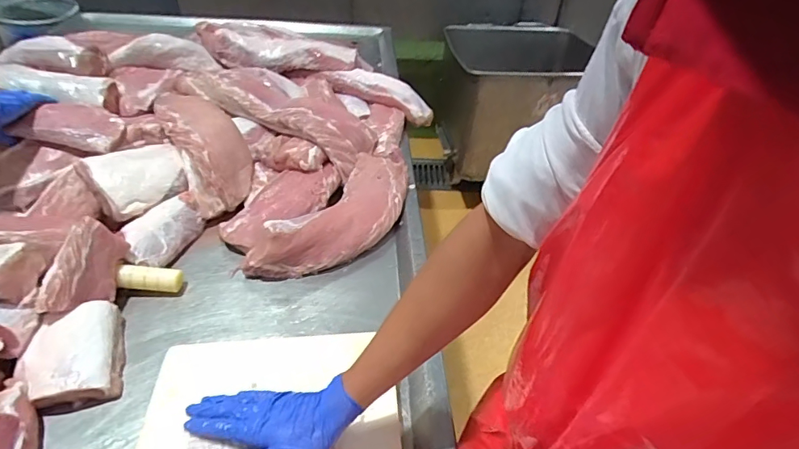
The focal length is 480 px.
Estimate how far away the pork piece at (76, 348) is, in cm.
63.9
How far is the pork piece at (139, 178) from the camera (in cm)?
86.2
